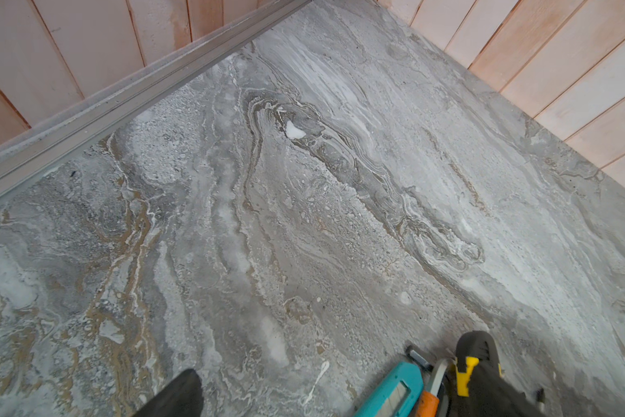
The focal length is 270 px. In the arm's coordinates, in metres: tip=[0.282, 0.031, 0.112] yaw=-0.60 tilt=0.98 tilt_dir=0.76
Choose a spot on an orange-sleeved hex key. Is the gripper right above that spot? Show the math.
Orange-sleeved hex key: at (429, 401)
Going straight down, the gripper lands at: (284, 382)
Error right in the picture ≈ 0.102 m
Error up in the picture ≈ -0.013 m
Picture right, in the arm's axes = (cos(yaw), sin(yaw)) = (cos(-0.60), sin(-0.60)) = (0.825, -0.565)
Picture up, in the arm's axes = (-sin(yaw), cos(yaw)) = (0.565, 0.825)
Move = error right × picture right + error up × picture up = 0.102 × (0.825, -0.565) + (-0.013) × (0.565, 0.825) = (0.077, -0.068) m
New position = tip + move = (0.282, 0.031) + (0.077, -0.068) = (0.359, -0.037) m
Distance to move = √(0.077² + (-0.068)²) = 0.103 m
Lined up (within 0.02 m)? 0.103 ≥ 0.02, so no
